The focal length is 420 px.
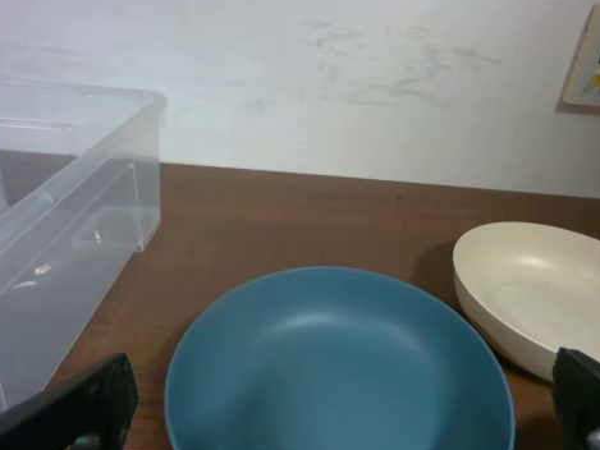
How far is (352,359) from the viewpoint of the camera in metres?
0.31

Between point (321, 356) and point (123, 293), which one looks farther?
point (123, 293)

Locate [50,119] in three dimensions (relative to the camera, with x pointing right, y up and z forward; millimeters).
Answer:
(-262, 112, 458)

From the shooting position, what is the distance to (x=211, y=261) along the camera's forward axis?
419 mm

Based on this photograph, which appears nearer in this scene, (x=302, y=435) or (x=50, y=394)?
(x=50, y=394)

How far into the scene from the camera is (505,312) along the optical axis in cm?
36.5

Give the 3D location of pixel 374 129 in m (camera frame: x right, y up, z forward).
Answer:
(0.106, 0.135, 0.583)

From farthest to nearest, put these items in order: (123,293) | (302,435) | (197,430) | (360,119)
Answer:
(360,119) > (123,293) > (302,435) > (197,430)

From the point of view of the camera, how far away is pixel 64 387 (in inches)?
3.11

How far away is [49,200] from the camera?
0.25 m

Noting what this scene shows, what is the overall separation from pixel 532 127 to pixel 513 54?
0.355 ft

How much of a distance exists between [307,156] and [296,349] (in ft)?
1.16

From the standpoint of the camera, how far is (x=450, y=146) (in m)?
0.58

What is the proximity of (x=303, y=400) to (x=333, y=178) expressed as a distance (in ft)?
1.26

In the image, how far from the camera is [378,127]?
0.58 meters

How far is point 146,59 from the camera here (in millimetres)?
566

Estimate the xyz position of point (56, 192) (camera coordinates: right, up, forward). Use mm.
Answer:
(-143, 19, 257)

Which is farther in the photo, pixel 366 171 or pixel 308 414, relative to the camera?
pixel 366 171

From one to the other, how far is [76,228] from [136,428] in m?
0.14

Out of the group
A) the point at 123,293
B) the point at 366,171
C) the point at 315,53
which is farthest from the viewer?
the point at 366,171

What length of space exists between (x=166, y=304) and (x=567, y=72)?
561mm

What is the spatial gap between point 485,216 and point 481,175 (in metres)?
0.10

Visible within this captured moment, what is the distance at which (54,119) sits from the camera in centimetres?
45.8
